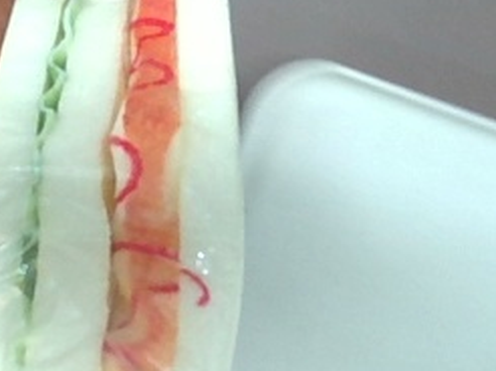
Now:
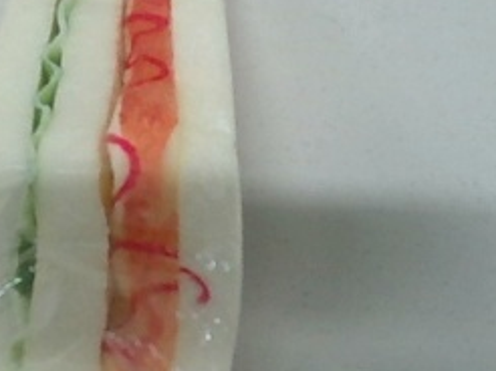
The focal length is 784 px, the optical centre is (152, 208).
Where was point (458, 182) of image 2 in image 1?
out of view
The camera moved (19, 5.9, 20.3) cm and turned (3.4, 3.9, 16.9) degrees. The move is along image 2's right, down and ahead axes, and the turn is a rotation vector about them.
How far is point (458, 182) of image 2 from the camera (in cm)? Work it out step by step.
In image 1: out of view, so can't triangulate
Estimated depth ≈ 20.2 cm
